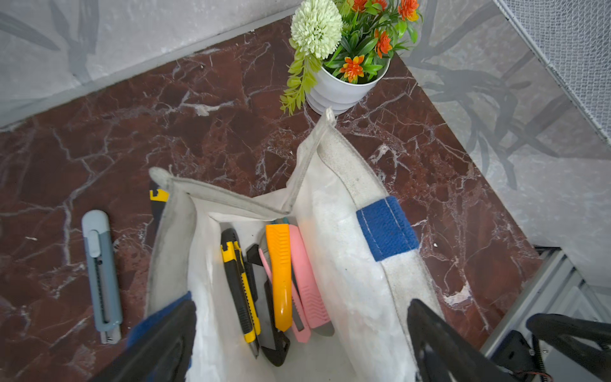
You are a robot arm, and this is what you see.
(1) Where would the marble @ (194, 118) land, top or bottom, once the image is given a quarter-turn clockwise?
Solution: top
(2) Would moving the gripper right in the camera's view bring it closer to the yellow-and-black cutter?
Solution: no
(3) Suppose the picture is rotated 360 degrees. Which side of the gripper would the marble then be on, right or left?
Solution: left
